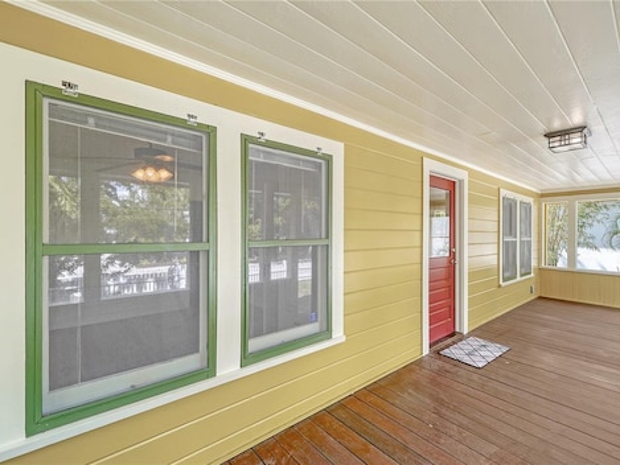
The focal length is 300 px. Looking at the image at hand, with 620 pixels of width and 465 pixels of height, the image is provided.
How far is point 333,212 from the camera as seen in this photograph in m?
2.38

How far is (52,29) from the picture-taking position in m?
1.47

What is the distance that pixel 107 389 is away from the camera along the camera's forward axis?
1.61 m

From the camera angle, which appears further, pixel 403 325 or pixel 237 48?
pixel 403 325

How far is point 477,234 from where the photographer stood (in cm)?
402

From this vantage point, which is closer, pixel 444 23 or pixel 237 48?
pixel 444 23

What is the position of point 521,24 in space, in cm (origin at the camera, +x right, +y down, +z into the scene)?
(93, -91, 121)

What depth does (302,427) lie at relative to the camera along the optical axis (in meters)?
2.17

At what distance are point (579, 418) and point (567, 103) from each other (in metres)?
2.30

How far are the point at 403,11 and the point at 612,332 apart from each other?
16.9 ft

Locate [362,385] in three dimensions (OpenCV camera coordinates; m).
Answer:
(0.49, 1.35, 2.64)

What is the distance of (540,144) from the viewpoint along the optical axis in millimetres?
2794

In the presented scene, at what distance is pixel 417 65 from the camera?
1603 mm

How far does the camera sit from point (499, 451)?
1.78m

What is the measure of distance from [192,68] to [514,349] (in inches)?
162

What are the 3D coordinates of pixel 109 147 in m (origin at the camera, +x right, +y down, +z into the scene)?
(-0.94, -0.41, 1.61)

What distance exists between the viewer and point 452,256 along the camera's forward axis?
12.3ft

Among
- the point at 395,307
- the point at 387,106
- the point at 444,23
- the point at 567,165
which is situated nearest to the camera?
the point at 444,23

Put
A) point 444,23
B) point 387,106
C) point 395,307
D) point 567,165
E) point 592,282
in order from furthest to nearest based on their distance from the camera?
1. point 592,282
2. point 567,165
3. point 395,307
4. point 387,106
5. point 444,23

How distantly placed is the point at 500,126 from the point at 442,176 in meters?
1.16

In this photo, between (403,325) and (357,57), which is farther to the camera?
(403,325)

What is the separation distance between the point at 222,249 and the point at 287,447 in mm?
1339

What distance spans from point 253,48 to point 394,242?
198cm
